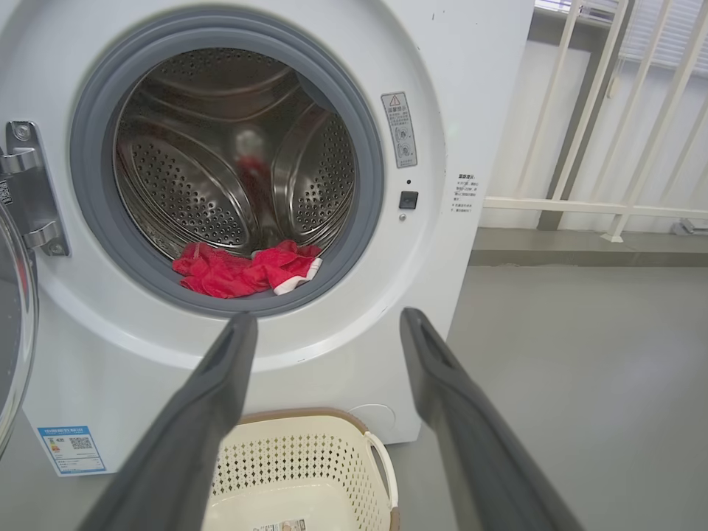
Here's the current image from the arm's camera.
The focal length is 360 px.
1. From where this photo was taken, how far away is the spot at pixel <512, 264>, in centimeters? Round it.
128 cm
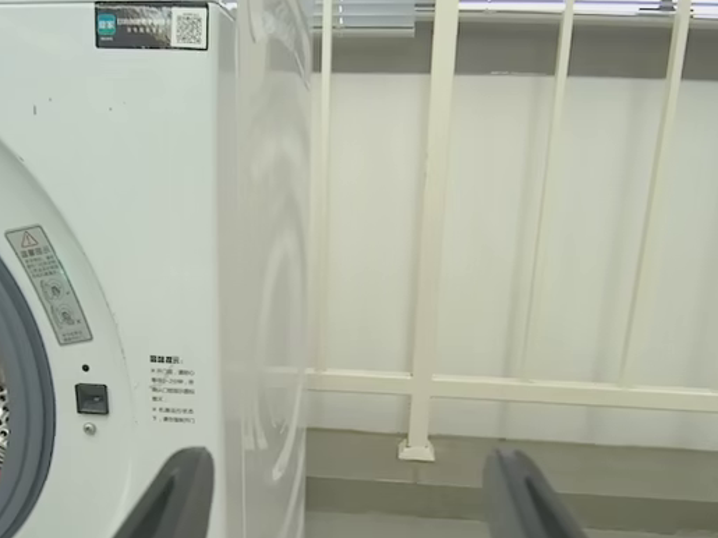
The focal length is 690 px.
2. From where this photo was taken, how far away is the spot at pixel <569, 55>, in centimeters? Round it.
110 cm
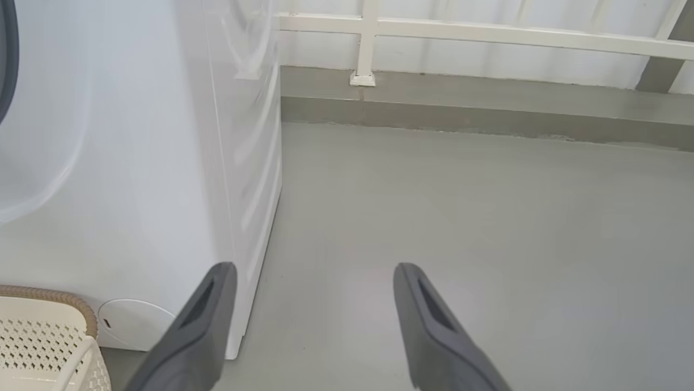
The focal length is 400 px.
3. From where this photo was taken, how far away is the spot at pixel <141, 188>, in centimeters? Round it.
30 cm
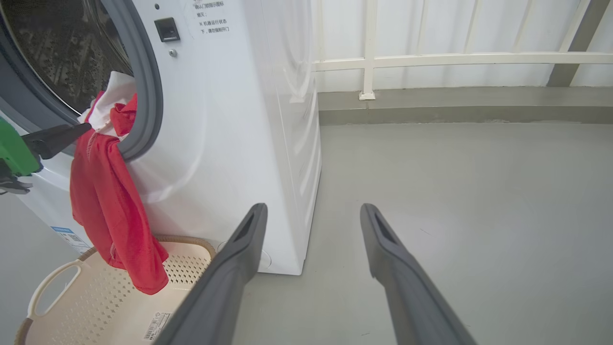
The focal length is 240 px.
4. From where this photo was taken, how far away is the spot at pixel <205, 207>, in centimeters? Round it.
36 cm
